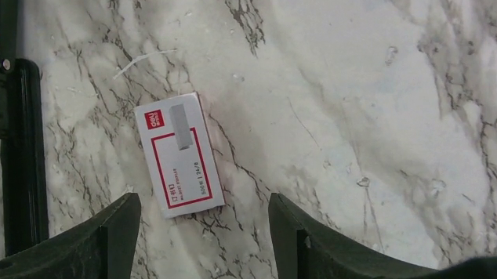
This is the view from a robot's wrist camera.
**Question:** i need the depth for the white-and-red packet
Answer in millimeters. Number only.
**Answer:** 199

**Question:** How long does the white-and-red packet measure from end to end? Answer in millimeters. Number only.
**Answer:** 67

**Question:** Please work out how wide the white-and-red packet is. Answer in millimeters. Number only.
**Answer:** 39

